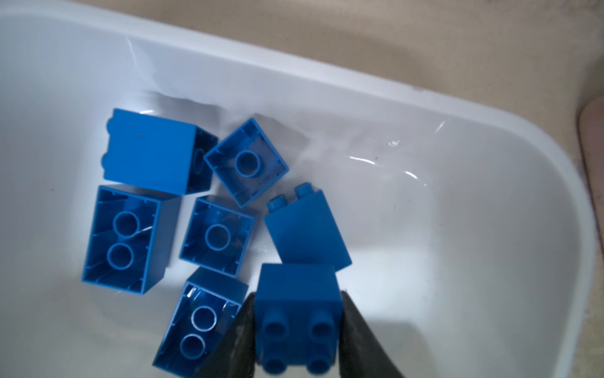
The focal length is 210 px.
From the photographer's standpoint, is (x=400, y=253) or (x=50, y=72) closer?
(x=50, y=72)

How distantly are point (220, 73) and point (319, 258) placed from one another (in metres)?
0.085

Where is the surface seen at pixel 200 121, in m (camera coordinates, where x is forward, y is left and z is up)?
(0.126, 0.058, 0.037)

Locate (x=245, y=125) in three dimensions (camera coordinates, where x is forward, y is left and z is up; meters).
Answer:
(0.108, 0.027, 0.029)

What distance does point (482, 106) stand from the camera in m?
0.071

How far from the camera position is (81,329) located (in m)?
0.124

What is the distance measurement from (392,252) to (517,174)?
0.242 ft

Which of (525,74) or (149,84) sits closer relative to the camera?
(149,84)

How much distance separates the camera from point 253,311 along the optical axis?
84 millimetres

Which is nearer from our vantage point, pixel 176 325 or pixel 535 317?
pixel 535 317

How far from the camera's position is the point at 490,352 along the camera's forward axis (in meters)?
0.101

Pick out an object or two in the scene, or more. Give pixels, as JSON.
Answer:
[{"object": "white bin", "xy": [490, 229]}]

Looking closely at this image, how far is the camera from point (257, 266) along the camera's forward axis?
0.136 metres

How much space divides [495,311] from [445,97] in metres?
0.100

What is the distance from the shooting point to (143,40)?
68 millimetres

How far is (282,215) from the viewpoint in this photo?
10.3cm

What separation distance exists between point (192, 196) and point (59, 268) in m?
0.078

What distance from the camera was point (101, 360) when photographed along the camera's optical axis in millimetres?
124
